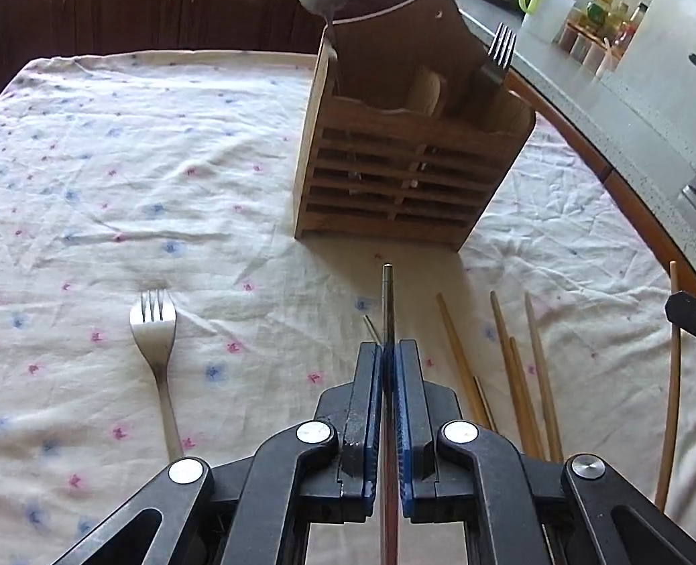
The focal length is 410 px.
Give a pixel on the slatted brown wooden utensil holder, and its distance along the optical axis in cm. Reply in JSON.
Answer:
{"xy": [410, 170], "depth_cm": 26.7}

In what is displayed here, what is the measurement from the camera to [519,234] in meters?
0.37

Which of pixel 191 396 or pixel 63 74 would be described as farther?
pixel 63 74

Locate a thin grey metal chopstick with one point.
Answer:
(388,297)

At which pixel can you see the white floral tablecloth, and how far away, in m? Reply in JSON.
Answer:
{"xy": [68, 183], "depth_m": 0.277}

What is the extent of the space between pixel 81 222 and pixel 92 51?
3.724 feet

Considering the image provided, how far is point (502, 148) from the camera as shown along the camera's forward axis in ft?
0.84

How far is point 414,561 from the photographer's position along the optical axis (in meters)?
0.18

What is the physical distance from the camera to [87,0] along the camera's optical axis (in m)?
0.82

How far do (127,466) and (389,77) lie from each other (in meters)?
0.29

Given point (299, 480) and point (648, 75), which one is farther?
point (648, 75)

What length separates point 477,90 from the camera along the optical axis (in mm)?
277

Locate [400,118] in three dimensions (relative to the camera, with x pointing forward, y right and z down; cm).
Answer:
(23.4, 3.1, -9.8)

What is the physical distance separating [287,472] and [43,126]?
1.389 ft

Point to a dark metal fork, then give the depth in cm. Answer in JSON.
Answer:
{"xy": [501, 51], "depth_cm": 26.2}

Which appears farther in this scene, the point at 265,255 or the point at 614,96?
the point at 614,96

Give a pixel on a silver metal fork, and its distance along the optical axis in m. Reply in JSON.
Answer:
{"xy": [157, 338], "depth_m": 0.214}

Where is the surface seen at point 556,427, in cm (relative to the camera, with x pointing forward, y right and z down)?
(24.6, 14.0, 10.3)

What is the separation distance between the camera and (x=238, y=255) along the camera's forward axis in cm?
27.9

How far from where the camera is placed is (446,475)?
0.228ft

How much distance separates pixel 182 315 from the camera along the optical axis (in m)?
0.24

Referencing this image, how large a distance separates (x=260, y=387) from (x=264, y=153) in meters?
0.22
